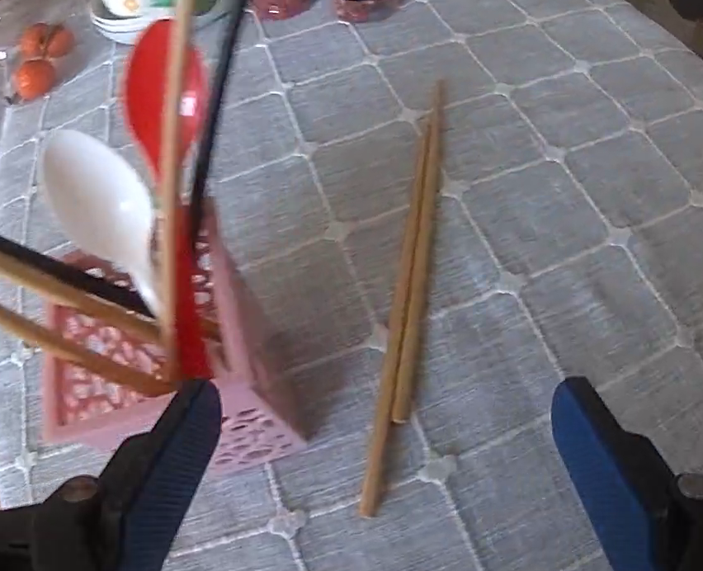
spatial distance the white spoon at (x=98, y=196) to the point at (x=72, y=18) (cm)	41.0
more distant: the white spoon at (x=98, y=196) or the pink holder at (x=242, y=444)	pink holder
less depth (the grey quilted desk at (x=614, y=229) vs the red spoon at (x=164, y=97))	red spoon
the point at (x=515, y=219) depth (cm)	27.1
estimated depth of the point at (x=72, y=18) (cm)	41.6
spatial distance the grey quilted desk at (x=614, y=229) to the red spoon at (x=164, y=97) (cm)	23.8
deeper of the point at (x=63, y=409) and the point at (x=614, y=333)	point at (x=614, y=333)
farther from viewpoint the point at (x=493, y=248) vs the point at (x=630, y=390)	point at (x=493, y=248)
